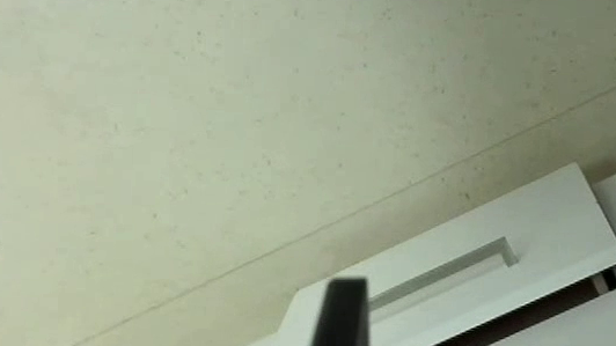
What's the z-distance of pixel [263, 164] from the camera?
141 cm.
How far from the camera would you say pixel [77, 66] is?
140 cm.
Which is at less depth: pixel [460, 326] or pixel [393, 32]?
Pixel [460, 326].
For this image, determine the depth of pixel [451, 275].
97 cm.
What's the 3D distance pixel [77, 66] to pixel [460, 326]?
80 cm.
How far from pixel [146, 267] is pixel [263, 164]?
27 cm.
